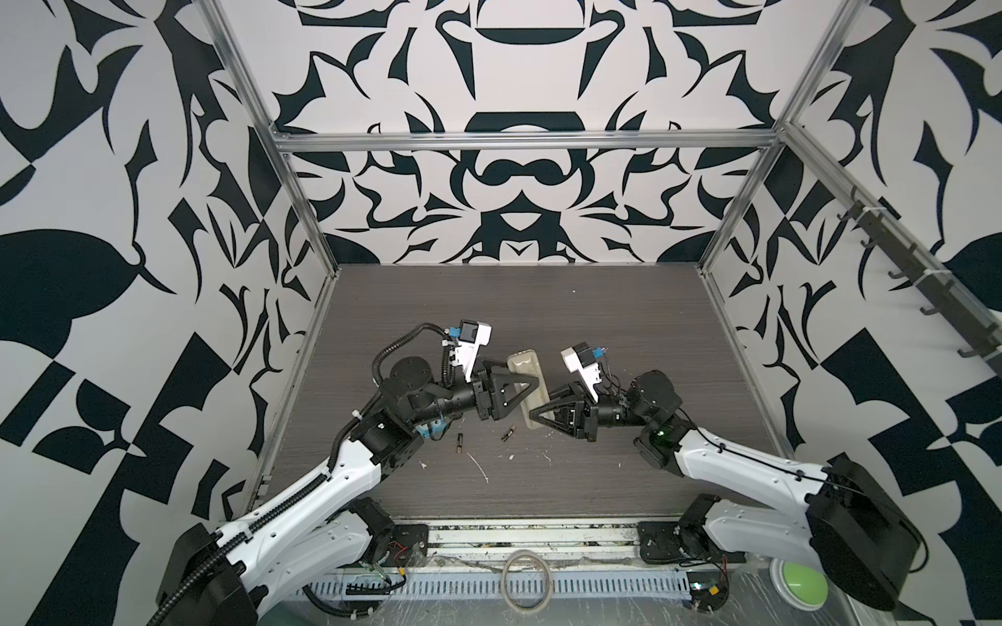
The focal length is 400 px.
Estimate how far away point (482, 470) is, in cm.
84.8
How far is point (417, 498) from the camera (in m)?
0.82
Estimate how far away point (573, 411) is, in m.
0.63
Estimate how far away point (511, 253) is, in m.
1.24
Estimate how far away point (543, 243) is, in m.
1.23
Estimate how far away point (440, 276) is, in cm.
121.6
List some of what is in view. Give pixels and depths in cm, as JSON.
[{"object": "coiled beige cable", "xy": [526, 551], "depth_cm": 76.8}]
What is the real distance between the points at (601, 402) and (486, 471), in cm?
34.4
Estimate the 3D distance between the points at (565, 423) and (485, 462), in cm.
29.2
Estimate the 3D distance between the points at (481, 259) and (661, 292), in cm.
56.9
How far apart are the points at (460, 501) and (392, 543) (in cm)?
14.7
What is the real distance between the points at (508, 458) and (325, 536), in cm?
39.3
